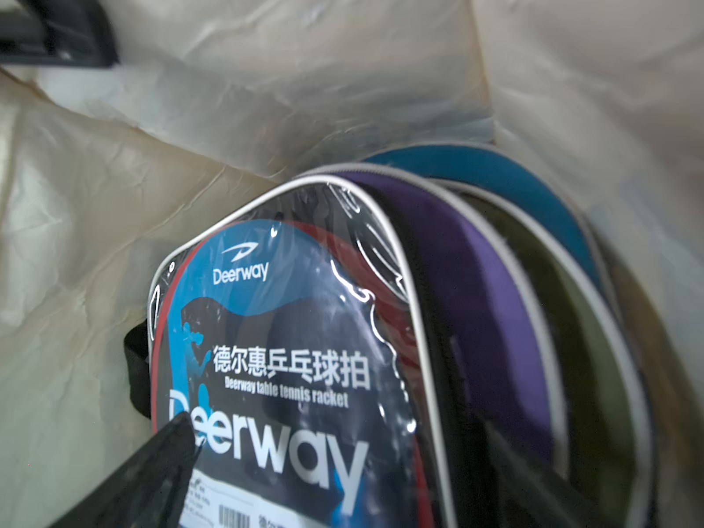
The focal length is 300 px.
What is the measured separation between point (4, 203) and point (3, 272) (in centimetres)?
3.2

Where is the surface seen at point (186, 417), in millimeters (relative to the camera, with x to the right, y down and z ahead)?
(-51, 44, 89)

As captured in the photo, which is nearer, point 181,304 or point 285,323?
point 285,323

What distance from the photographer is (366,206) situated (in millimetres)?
93

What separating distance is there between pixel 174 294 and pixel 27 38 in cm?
10.1

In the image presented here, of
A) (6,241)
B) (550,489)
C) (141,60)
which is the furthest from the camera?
(6,241)

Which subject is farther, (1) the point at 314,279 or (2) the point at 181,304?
(2) the point at 181,304

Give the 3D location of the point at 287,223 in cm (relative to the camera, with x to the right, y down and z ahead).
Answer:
(-2.5, -1.5, 11.3)

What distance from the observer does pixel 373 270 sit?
0.093 metres

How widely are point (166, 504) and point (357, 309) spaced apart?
0.074m

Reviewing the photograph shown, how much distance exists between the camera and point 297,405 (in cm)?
10.3

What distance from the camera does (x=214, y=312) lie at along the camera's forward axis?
132 millimetres

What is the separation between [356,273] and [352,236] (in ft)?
0.038

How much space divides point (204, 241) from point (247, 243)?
0.029m

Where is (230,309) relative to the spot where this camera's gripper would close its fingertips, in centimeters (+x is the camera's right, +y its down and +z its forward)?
(-4.9, -3.1, 3.1)

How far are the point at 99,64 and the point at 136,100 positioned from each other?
0.025 meters

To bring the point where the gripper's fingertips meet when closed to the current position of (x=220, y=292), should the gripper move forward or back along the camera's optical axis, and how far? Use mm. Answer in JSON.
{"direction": "forward", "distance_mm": 35}

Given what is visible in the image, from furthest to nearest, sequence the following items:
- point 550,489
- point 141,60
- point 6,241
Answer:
point 6,241, point 141,60, point 550,489

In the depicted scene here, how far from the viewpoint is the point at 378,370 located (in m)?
0.090

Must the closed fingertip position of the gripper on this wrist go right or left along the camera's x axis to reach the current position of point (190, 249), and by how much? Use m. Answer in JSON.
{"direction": "left", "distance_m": 0.076}

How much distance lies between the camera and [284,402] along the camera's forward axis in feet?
0.347

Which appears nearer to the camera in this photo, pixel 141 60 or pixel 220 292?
pixel 141 60

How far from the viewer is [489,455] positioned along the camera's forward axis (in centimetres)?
8.3

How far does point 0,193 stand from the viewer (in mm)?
101

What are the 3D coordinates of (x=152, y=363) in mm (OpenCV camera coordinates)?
(-106, 49, 152)

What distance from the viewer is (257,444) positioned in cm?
11.1

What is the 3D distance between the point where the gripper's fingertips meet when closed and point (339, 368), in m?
0.018
